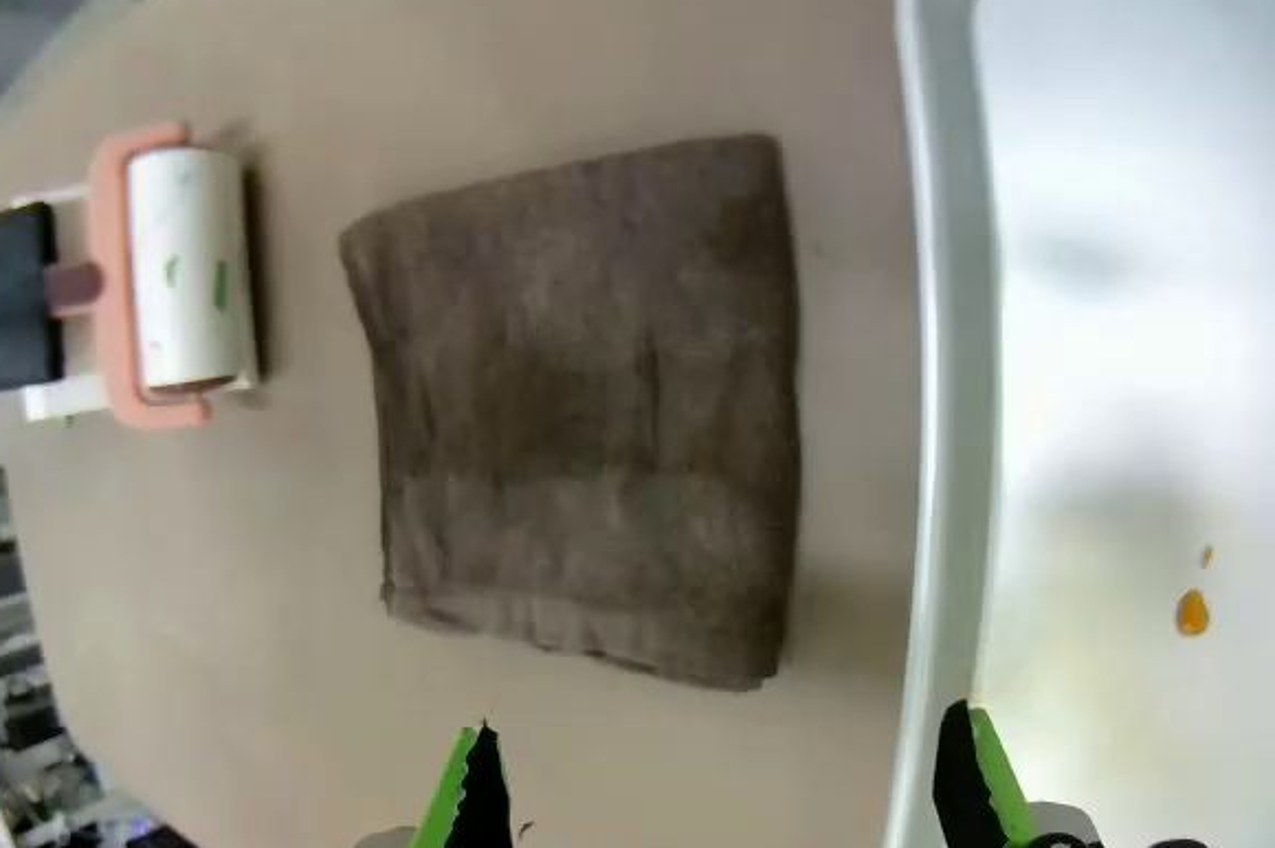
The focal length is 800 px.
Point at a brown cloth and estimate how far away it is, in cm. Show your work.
Pixel: (579, 326)
Edge pixels: (557, 168), (616, 659)
Size in pixels = sqrt((616 - 557)^2 + (659 - 168)^2) = 495 px
True size ≈ 15.6 cm
Distance = focal length * true size / size in pixels = 800 * 15.6 / 495 = 25.2 cm
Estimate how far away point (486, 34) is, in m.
0.245
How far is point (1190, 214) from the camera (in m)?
0.142
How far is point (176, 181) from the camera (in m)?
0.286
